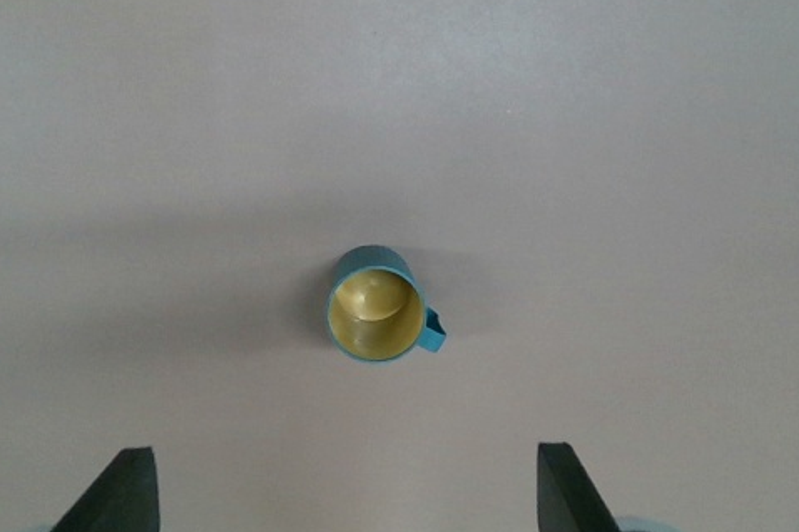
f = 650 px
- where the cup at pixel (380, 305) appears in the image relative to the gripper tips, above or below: above
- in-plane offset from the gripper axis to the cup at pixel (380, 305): right 0.6 centimetres, then down 6.9 centimetres
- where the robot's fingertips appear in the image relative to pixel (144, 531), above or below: above
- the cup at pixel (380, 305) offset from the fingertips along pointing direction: 43.5 centimetres
